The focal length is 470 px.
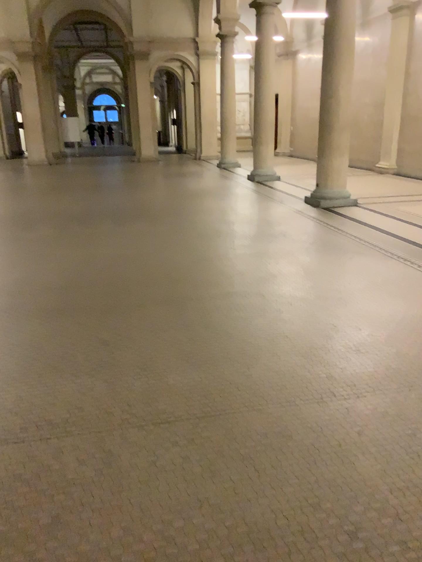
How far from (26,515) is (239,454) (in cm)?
93

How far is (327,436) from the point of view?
89.2 inches

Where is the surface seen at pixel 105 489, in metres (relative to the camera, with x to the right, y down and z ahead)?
(-0.44, 0.90, 1.96)

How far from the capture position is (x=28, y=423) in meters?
2.41

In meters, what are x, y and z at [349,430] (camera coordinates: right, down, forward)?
(0.69, 0.77, 2.31)

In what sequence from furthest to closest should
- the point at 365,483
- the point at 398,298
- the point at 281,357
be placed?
the point at 398,298
the point at 281,357
the point at 365,483

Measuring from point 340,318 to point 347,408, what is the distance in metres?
1.23

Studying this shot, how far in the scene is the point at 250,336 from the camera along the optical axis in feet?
11.0

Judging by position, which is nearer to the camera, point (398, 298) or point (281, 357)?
point (281, 357)

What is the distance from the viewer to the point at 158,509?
186 centimetres

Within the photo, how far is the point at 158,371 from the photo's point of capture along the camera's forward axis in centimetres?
291

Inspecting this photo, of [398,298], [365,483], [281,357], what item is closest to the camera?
[365,483]

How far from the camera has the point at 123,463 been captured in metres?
2.11

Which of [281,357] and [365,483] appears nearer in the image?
[365,483]

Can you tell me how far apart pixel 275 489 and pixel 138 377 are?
1.16m

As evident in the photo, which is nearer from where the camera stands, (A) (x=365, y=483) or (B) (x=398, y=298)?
(A) (x=365, y=483)

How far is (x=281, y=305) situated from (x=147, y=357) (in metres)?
1.33

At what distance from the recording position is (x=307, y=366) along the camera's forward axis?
2914 mm

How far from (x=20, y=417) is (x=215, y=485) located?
114 centimetres

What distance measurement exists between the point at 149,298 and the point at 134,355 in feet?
3.45

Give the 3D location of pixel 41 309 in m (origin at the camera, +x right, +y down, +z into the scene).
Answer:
(-1.41, 0.29, 3.92)

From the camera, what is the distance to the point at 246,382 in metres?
2.76

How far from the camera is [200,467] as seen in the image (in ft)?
6.84
